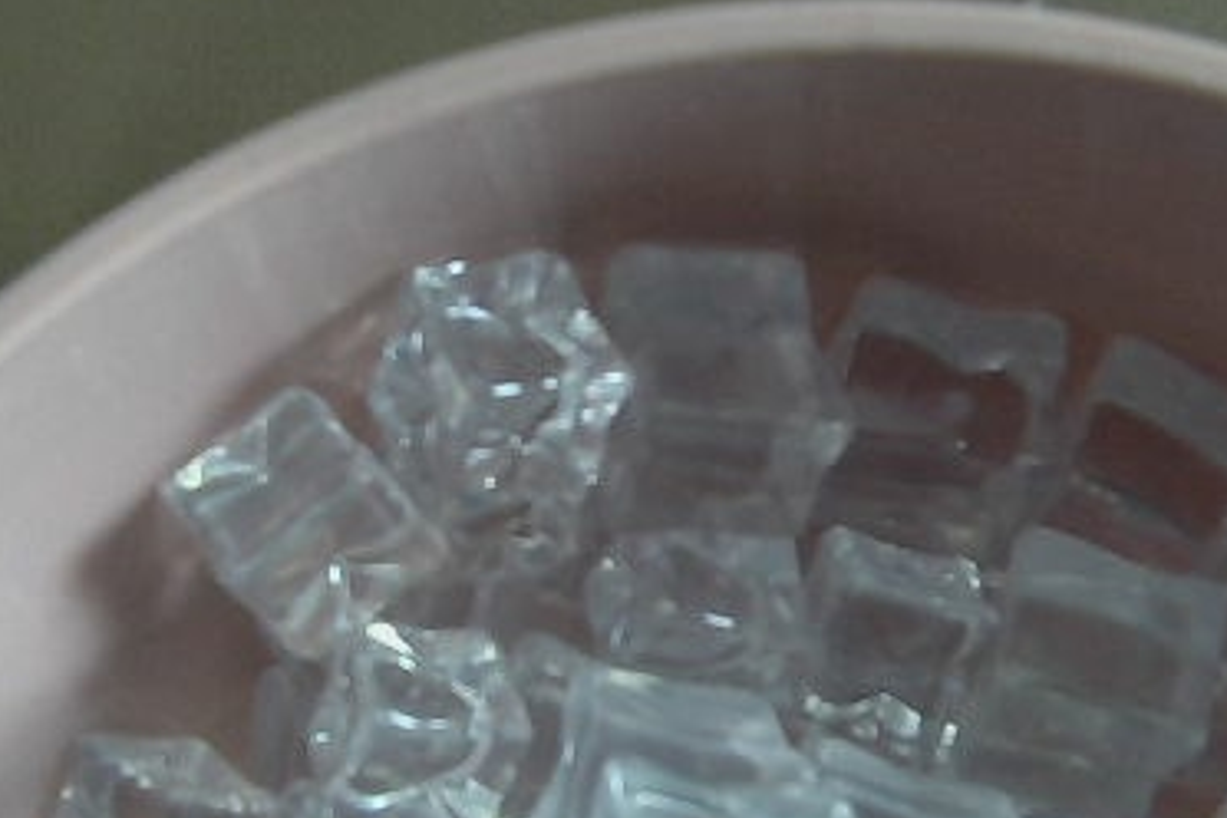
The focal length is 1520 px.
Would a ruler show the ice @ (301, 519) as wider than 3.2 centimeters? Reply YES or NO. NO
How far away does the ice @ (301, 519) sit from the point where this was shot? The depth is 0.153 meters.
